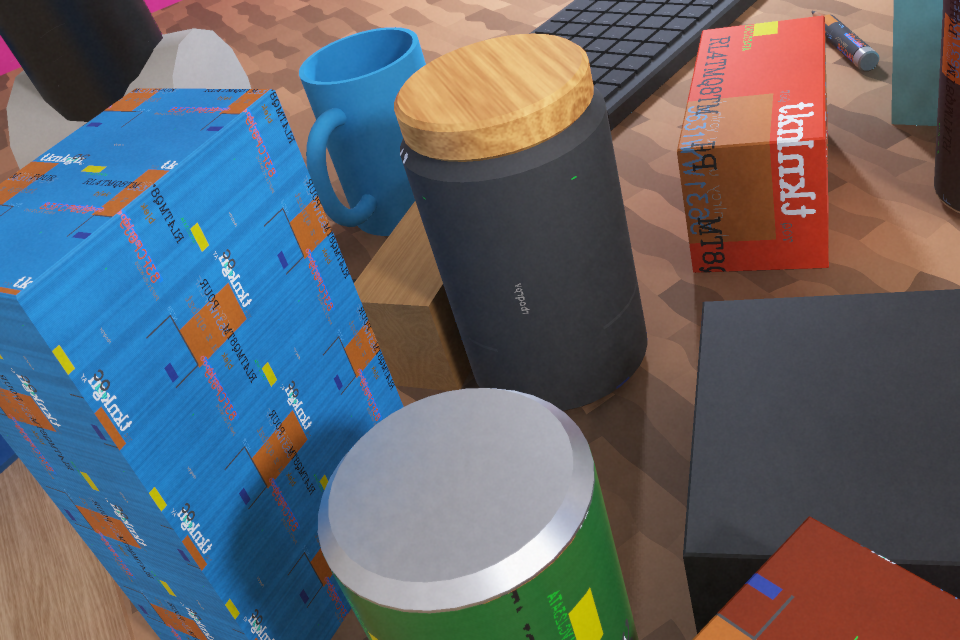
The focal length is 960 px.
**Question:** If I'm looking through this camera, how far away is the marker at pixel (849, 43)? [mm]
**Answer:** 569 mm.

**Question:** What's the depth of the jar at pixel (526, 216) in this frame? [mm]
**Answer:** 337 mm.

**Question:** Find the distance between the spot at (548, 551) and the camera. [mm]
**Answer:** 200 mm.

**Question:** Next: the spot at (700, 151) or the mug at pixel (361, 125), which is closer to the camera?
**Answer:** The spot at (700, 151).

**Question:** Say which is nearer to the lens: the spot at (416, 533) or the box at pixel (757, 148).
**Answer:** The spot at (416, 533).

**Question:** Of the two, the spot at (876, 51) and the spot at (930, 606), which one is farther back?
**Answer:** The spot at (876, 51).

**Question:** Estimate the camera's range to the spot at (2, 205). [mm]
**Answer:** 264 mm.

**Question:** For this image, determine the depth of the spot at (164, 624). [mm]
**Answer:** 338 mm.

